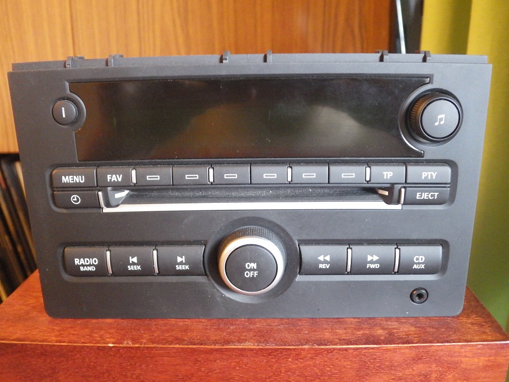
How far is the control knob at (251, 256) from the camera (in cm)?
22.4
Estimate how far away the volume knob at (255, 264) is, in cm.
22.4
